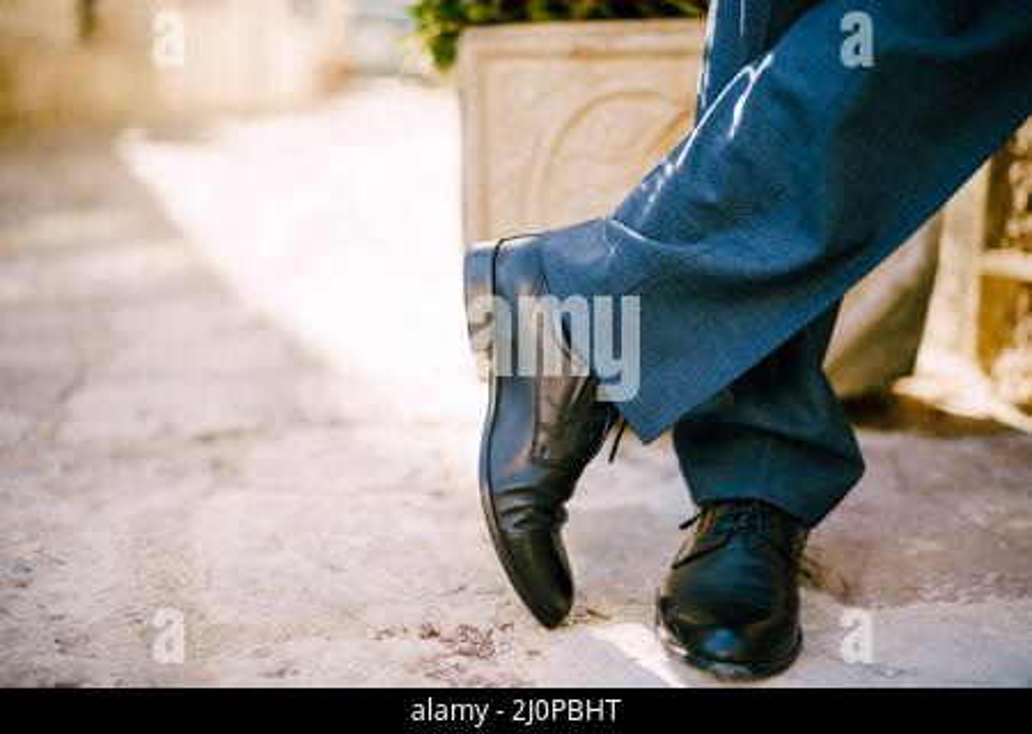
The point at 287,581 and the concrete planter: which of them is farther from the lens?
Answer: the concrete planter
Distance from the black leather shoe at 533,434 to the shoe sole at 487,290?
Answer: 11.3 cm
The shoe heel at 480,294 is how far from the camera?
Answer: 113.6 cm
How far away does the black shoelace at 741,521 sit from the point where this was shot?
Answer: 113.0 cm
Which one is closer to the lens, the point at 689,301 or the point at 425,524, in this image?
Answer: the point at 689,301
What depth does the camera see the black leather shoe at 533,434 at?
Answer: 111.8 cm
